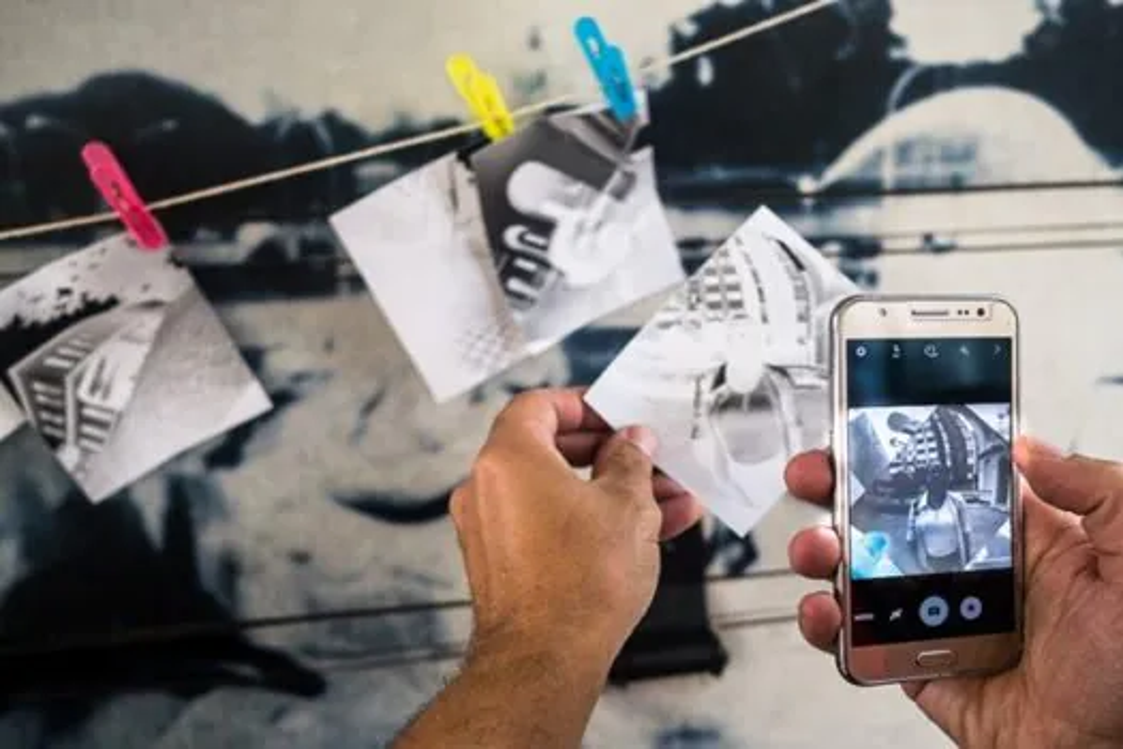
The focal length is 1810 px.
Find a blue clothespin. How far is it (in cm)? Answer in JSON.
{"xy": [608, 69], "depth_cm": 89.8}
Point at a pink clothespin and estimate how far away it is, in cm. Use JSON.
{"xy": [122, 195], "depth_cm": 87.8}
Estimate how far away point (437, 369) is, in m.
0.922
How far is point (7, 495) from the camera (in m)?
0.904
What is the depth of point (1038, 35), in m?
0.952
